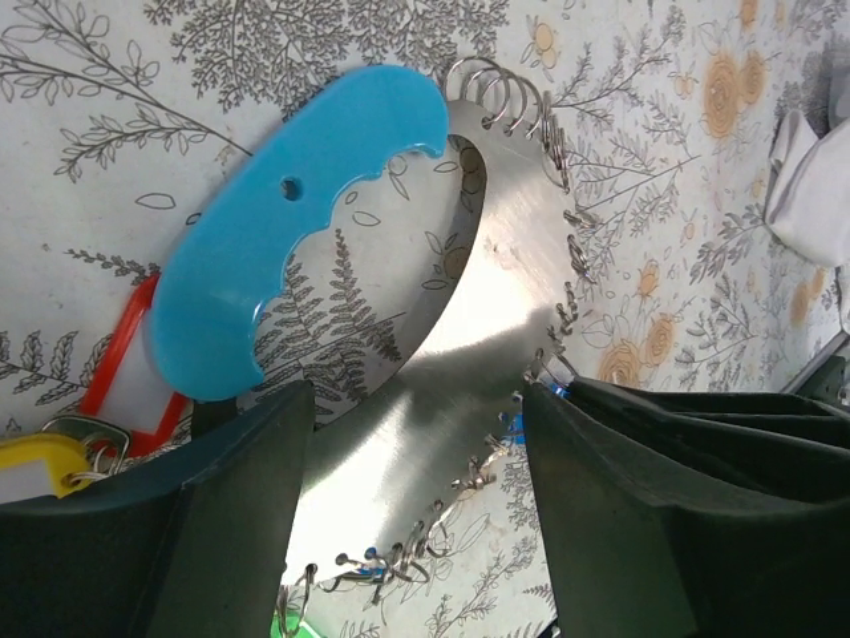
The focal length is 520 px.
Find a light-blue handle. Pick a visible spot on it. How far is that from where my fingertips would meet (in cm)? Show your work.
Where the fingertips would meet: pixel (415, 390), depth ≈ 14.9 cm
Light-blue handle: pixel (379, 112), depth ≈ 15.0 cm
Ahead = object depth - fingertip depth = 15.0 - 14.9 = 0.1 cm
Right of the fingertips ≈ -1.1 cm
Down from the fingertips ≈ -8.1 cm
Total distance = √(ahead² + right² + down²) = √(0.1² + (-1.1)² + (-8.1)²) = 8.2 cm
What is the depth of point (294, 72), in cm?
14.0
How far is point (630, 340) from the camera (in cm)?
26.5
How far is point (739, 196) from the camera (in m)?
0.318
